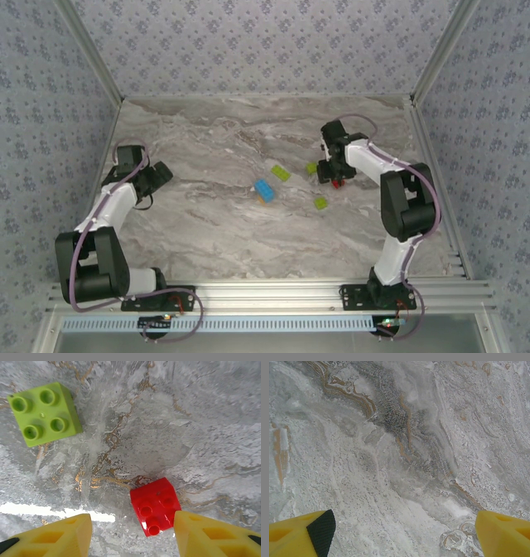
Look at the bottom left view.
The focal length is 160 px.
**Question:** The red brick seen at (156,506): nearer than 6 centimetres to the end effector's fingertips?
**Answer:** Yep.

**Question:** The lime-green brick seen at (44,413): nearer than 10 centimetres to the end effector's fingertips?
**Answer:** Yep.

